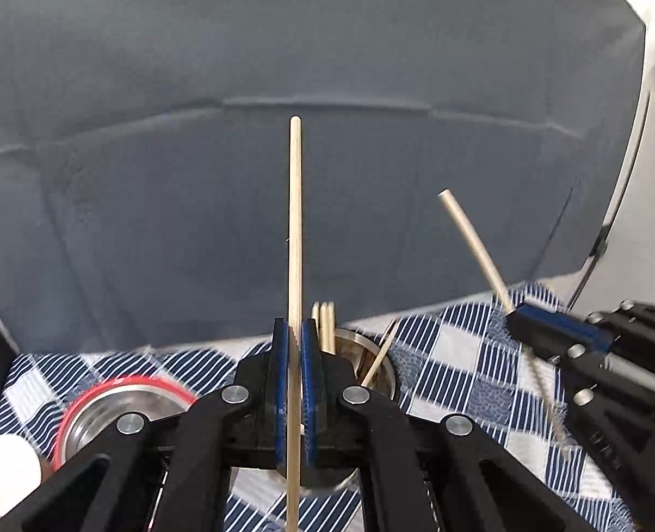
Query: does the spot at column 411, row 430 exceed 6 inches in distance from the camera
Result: No.
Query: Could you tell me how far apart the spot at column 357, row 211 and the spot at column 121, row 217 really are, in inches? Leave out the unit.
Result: 9.9
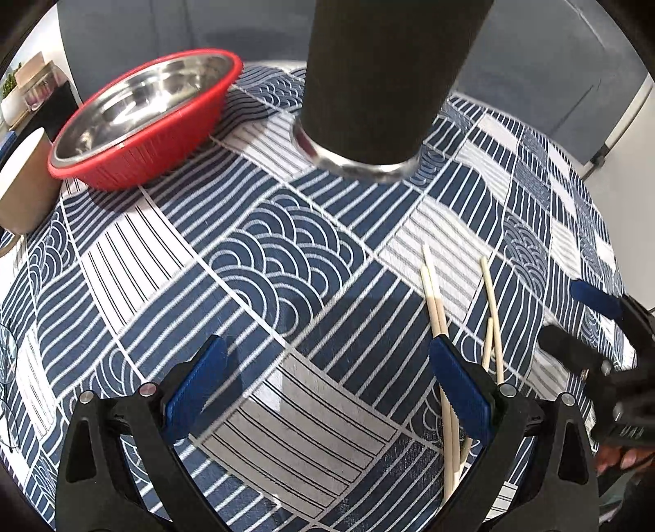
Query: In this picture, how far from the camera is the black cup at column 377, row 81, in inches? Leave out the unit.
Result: 4.4
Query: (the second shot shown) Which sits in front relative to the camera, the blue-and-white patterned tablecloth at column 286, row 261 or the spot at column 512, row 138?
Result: blue-and-white patterned tablecloth at column 286, row 261
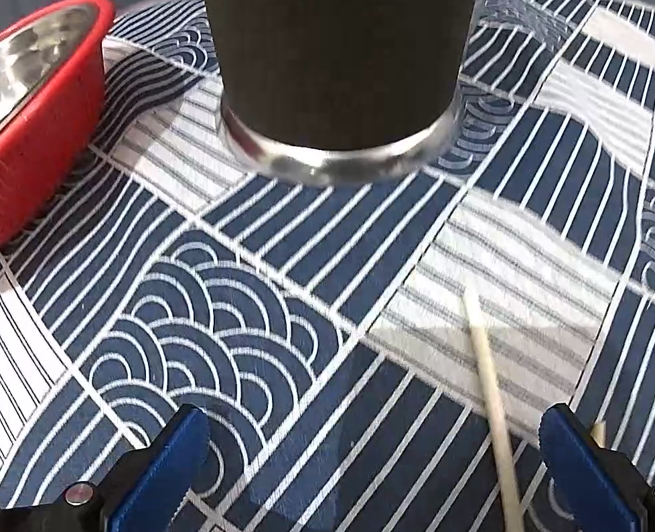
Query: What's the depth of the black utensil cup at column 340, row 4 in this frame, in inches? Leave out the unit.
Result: 4.0
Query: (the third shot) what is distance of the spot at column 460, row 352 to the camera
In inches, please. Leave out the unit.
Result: 4.9
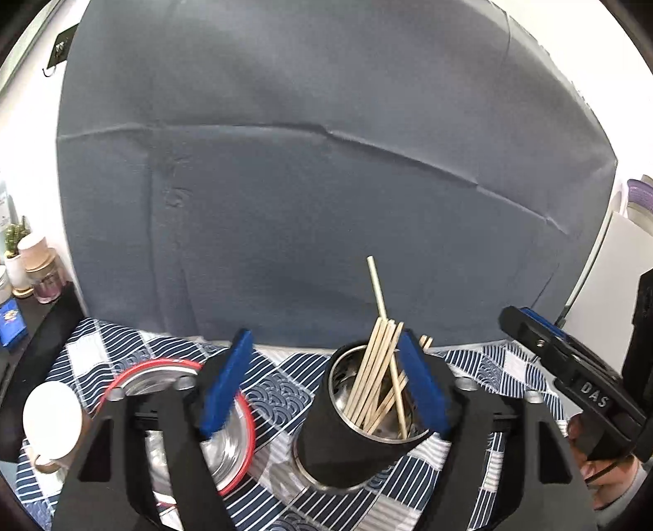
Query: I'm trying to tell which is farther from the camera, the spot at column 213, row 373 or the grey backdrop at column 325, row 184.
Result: grey backdrop at column 325, row 184
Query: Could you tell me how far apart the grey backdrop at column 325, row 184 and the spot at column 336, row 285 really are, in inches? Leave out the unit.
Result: 5.3
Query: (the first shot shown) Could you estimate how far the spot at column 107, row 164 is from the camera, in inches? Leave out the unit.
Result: 9.7
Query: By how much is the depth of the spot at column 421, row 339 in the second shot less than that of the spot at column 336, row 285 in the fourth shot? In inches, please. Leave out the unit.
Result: 7.9
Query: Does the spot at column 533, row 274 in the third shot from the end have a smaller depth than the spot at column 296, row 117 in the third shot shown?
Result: No.
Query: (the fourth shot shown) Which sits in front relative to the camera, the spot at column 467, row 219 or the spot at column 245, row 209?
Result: spot at column 245, row 209
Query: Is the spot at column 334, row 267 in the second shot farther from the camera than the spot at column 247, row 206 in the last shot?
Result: No.
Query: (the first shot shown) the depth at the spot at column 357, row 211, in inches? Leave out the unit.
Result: 14.4
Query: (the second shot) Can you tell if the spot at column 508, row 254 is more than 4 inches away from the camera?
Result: Yes.
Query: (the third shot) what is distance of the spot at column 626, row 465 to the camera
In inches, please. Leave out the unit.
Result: 2.6
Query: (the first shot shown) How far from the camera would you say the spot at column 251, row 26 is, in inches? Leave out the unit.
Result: 8.6
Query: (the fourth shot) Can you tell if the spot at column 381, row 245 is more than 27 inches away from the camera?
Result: No.
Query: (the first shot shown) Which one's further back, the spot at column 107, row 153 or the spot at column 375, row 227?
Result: spot at column 375, row 227
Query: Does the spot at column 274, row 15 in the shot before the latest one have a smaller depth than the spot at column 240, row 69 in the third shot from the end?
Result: Yes.
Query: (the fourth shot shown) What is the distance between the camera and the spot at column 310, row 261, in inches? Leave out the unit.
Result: 12.2
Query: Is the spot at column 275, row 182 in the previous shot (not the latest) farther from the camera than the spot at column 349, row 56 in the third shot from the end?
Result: Yes.
